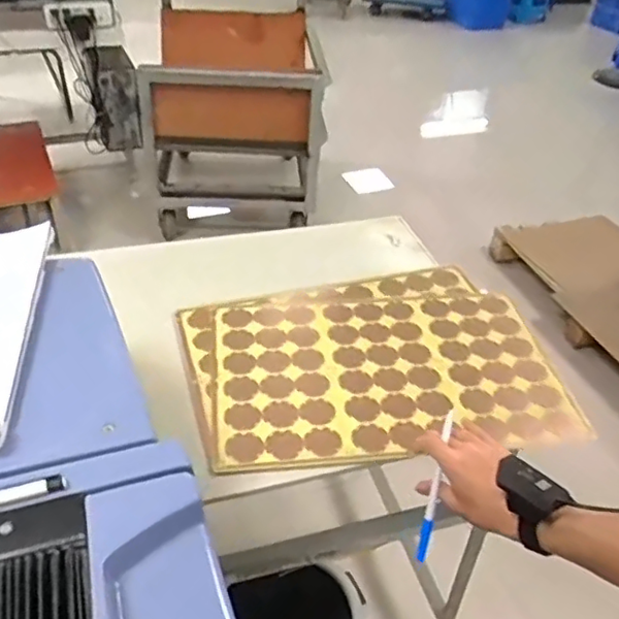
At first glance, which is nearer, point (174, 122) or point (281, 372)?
point (281, 372)

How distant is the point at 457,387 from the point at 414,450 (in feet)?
0.44

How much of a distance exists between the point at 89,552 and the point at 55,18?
7.558ft

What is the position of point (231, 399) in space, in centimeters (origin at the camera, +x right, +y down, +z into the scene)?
(-9.9, 11.5, 78.9)

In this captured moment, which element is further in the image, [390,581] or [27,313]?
[390,581]

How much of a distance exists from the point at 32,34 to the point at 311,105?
103.5 cm

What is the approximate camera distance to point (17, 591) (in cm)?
37.7

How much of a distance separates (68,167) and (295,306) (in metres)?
1.88

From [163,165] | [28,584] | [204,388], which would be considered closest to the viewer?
[28,584]

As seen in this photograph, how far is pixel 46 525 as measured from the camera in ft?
1.35

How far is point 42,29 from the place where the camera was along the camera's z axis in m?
2.24

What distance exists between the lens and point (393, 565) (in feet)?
4.21

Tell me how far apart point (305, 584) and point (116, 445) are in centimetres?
89.1

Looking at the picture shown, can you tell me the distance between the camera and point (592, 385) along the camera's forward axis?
1833 millimetres

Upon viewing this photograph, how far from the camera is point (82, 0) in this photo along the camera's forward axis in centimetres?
224.1

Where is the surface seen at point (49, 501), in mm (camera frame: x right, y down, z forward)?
(-177, 130, 422)

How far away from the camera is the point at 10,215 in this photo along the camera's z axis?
6.948 ft

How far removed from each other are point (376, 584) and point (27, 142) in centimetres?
186.4

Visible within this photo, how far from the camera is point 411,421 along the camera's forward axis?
2.542ft

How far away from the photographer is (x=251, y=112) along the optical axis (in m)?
2.08

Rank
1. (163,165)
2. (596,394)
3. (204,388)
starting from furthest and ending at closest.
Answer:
1. (163,165)
2. (596,394)
3. (204,388)

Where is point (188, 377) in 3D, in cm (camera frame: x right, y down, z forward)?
(-15.9, 8.9, 81.6)

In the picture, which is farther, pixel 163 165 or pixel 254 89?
pixel 163 165
